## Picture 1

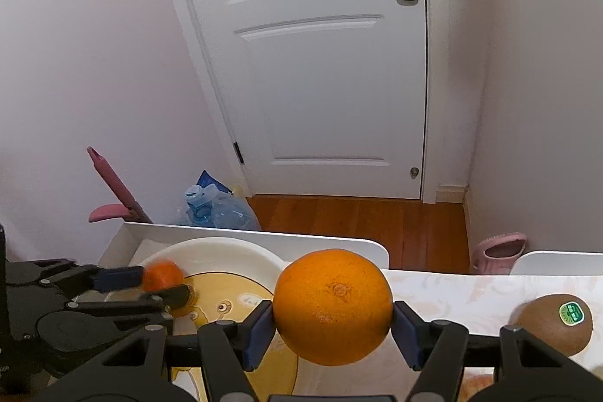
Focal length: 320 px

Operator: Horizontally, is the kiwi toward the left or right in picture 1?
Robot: right
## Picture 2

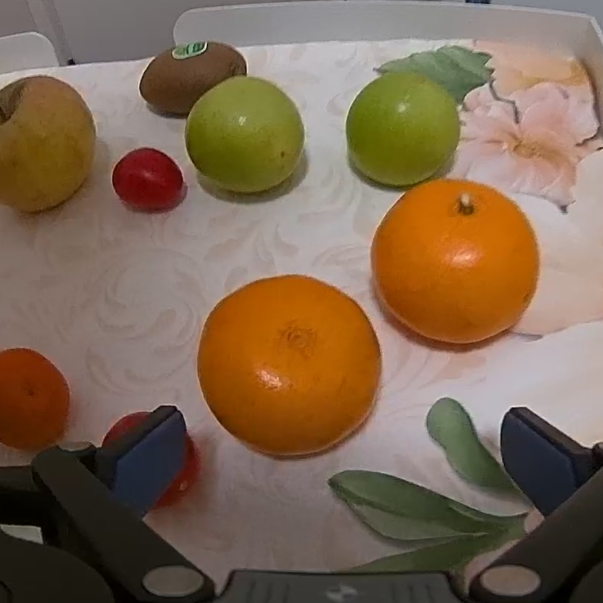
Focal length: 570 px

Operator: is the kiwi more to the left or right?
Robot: left
